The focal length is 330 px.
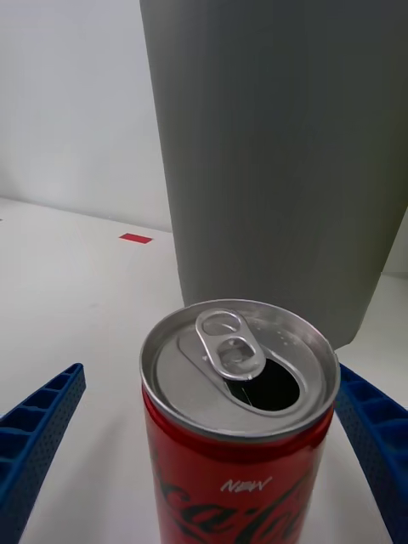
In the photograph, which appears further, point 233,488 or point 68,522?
point 68,522

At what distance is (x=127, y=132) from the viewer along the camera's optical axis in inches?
17.15

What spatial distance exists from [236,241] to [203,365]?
4.75 inches

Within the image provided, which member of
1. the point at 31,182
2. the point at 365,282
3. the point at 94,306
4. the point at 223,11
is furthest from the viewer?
the point at 31,182

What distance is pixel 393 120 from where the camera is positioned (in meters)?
0.158

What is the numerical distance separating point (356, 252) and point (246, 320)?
0.403 feet

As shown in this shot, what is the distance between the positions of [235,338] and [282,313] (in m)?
0.019

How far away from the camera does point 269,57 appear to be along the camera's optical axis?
5.69 inches

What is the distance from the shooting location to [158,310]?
29.5 centimetres

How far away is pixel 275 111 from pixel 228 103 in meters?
0.024

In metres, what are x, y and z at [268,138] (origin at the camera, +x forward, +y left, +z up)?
(0.163, -0.032, 0.066)

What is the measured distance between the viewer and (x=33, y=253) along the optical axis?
405 mm

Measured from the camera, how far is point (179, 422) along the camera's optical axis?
0.238 feet

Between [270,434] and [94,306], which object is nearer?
[270,434]

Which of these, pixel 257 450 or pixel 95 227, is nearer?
pixel 257 450

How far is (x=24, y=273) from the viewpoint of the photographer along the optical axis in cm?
35.9

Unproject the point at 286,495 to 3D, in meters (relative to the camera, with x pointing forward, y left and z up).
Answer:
(0.081, -0.021, -0.055)

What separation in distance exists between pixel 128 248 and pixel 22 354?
199mm

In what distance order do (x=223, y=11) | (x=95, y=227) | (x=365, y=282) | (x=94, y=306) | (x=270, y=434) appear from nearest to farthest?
(x=270, y=434) → (x=223, y=11) → (x=365, y=282) → (x=94, y=306) → (x=95, y=227)

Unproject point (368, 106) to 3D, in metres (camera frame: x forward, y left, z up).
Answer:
(0.151, -0.076, 0.076)

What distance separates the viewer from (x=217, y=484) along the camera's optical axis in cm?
7.5

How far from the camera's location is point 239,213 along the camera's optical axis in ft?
0.623

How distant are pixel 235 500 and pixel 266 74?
0.527ft
